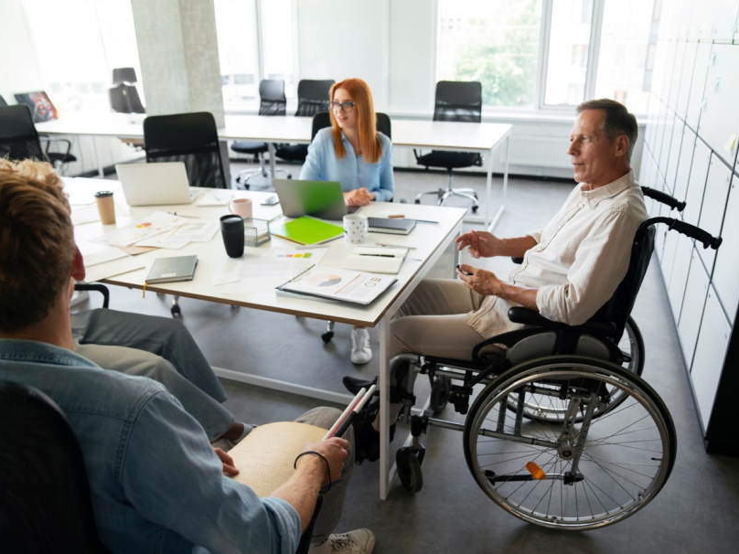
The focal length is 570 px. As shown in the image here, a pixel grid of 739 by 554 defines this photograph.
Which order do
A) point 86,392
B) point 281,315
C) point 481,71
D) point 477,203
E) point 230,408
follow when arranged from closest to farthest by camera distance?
point 86,392 → point 230,408 → point 281,315 → point 477,203 → point 481,71

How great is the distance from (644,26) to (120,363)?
19.9ft

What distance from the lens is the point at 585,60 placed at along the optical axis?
6068mm

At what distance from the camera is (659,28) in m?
5.45

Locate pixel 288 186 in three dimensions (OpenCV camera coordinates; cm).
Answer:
(-35, -39, 246)

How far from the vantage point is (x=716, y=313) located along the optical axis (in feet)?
7.49

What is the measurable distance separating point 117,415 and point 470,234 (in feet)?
5.51

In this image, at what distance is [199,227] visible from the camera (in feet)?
8.28

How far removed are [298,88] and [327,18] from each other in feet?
5.36

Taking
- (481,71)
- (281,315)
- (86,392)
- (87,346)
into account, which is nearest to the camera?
(86,392)

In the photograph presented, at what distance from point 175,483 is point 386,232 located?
1.68 meters

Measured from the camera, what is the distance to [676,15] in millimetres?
4442

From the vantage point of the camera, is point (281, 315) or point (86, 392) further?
point (281, 315)

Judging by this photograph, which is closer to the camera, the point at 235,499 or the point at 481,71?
the point at 235,499

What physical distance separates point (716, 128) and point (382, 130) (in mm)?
1773

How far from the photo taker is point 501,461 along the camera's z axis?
2183 millimetres

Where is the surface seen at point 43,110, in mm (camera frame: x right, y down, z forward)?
(-3583, -1835, 6297)

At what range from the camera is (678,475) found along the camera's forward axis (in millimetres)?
2102

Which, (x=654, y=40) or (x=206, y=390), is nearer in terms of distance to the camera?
(x=206, y=390)

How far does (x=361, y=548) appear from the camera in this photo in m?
1.77

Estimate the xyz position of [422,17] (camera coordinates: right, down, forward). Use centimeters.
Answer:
(59, -290, 636)

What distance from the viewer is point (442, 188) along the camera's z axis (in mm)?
5780

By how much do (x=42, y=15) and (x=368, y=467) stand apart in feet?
23.4
